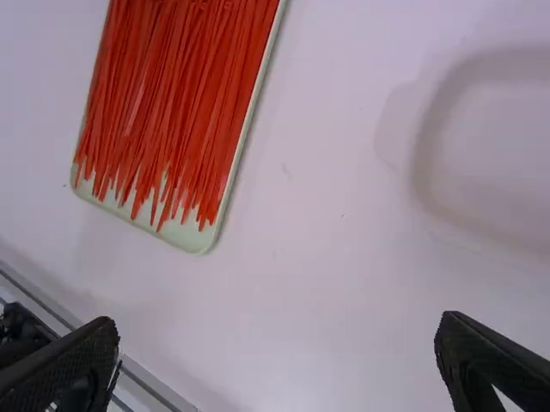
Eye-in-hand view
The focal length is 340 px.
Which has the larger distance to the camera, point [174, 336] or point [319, 260]?
Answer:
I think point [174, 336].
Okay, point [217, 218] versus point [516, 33]: which one's closer to the camera?
Answer:
Looks like point [516, 33].
Is point [37, 164] nearer to the point the photo was taken from than point [93, 119]?
Answer:
No
How much distance separates the camera from point [281, 208]?
Answer:
I'd estimate 33.6 centimetres.
I'd like to know the distance between point [217, 218] and point [174, 336].
Answer:
Just about 15.5 centimetres.
